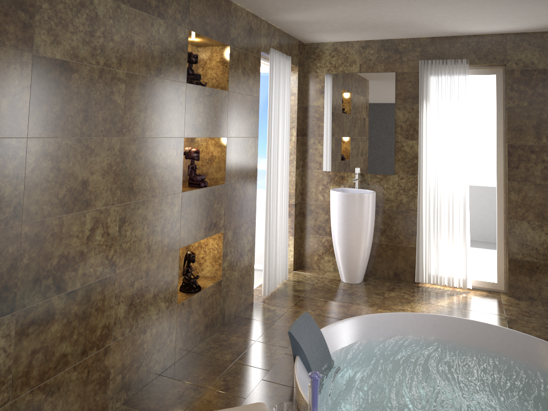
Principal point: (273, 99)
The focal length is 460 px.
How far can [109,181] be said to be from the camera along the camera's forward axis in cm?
240

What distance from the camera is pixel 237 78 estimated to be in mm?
3737

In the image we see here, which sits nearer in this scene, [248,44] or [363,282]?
[248,44]

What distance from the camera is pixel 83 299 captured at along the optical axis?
2236 millimetres

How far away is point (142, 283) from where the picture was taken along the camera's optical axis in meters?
2.64

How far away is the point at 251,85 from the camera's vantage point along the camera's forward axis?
3.99m

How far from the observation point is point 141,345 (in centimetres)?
263

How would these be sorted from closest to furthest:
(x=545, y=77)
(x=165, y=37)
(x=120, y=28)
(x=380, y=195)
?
(x=120, y=28) < (x=165, y=37) < (x=545, y=77) < (x=380, y=195)

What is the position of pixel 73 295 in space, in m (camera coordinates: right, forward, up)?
(-0.94, 2.17, -0.92)

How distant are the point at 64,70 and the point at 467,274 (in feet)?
13.5

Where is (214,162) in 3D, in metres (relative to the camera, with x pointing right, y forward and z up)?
(-0.46, 3.59, -0.50)

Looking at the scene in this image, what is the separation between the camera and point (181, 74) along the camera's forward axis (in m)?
3.00

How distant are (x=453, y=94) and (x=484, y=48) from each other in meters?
0.54

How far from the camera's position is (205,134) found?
10.7 feet

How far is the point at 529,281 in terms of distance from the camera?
4.27m

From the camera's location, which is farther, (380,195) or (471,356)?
(380,195)

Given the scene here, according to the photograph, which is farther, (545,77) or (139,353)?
(545,77)

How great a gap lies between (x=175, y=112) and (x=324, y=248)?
2.84 meters

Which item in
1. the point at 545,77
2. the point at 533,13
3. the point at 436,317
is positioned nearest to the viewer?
the point at 436,317

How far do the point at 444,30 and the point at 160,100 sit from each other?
9.62 ft

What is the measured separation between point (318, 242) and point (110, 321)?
3001 mm

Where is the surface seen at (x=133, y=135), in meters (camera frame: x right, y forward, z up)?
(-0.78, 2.57, -0.20)

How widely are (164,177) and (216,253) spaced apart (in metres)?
1.01
